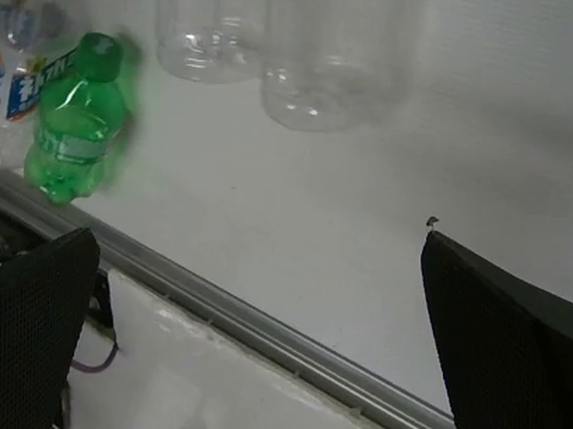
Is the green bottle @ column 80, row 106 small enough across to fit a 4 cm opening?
No.
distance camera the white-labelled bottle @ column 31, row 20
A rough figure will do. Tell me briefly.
About 38 cm from the camera.
